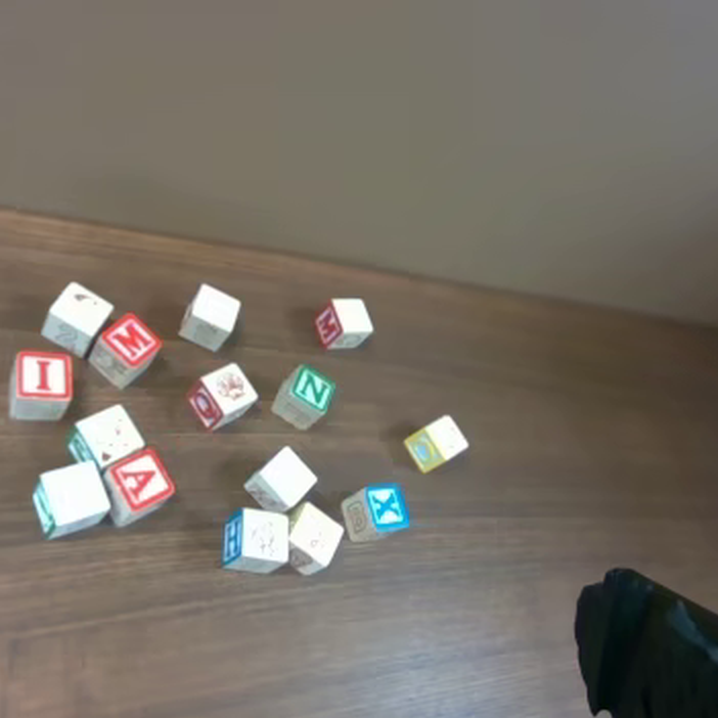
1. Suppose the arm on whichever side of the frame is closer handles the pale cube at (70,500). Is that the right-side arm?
No
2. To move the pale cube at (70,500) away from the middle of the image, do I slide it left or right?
Left
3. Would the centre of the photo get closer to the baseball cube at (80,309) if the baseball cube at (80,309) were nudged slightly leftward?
No
